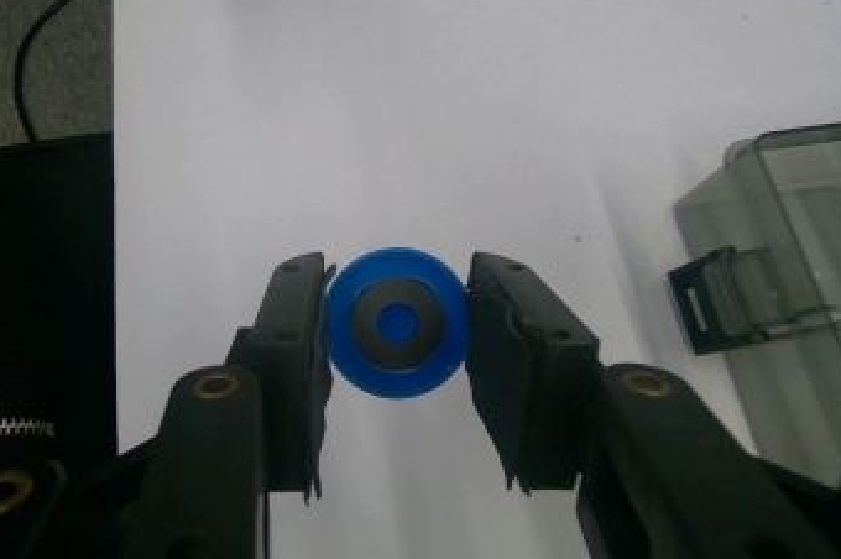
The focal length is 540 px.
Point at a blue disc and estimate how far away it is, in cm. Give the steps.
Position in the image: (397, 268)
Opposite edges: (398, 248), (398, 396)
Apparent size = 396 − 248 = 148 px
Physical size ≈ 2.4 cm
Depth = focal length × physical size ÷ apparent size = 540 × 2.4 ÷ 148 = 8.8 cm
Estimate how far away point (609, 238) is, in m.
0.177
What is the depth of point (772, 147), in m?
0.144
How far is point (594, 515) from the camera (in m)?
0.066
